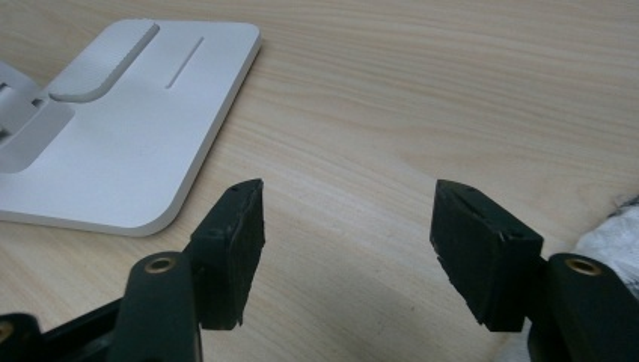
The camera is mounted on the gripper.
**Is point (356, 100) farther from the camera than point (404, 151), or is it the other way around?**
Point (356, 100)

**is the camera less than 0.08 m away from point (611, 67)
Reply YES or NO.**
NO

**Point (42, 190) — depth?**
0.160 m

